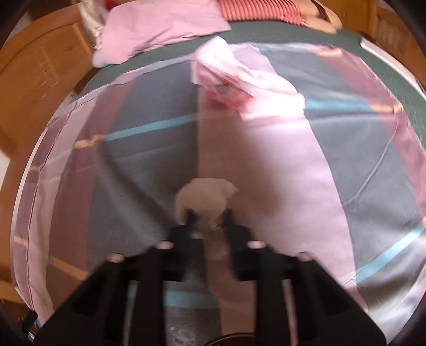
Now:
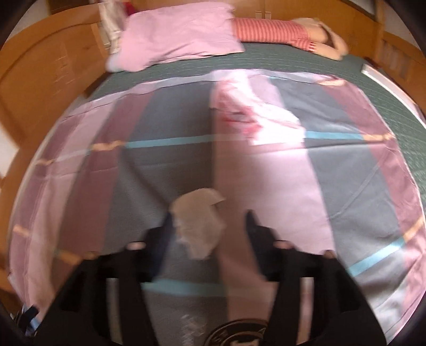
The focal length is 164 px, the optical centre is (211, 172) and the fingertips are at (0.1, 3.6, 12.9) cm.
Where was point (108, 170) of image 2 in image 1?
[88, 167]
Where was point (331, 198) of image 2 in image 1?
[343, 179]
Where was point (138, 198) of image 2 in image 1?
[117, 195]
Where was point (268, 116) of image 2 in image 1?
[258, 85]
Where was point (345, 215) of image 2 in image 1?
[361, 199]
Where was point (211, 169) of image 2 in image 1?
[195, 154]
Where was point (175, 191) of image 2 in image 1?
[154, 184]
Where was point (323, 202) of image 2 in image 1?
[335, 185]
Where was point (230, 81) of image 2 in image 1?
[209, 49]
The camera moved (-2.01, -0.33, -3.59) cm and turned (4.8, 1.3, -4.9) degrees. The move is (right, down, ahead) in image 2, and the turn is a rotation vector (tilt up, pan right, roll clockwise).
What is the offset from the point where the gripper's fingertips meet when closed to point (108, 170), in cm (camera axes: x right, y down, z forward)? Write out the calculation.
Match in image 1: (88, 167)
Lens distortion: too large to triangulate
Depth by eye: about 22.8 cm
Right of the camera: about -16.6 cm
Down from the camera: about -0.4 cm
From the fingertips = (right, down, depth) - fingertips = (-16.6, -0.4, 22.8) - (0.1, 3.6, 12.9) = (-16.7, -4.0, 9.9) cm
Is that point where the fingertips would close? no
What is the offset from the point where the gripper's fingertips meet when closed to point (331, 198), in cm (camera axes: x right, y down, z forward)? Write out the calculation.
Match in image 1: (343, 179)
Lens distortion: too large to triangulate
Depth by eye: about 16.1 cm
Right of the camera: about 14.8 cm
Down from the camera: about 3.2 cm
From the fingertips = (right, down, depth) - fingertips = (14.8, 3.2, 16.1) - (0.1, 3.6, 12.9) = (14.7, -0.4, 3.2) cm
Is that point where the fingertips would close? no
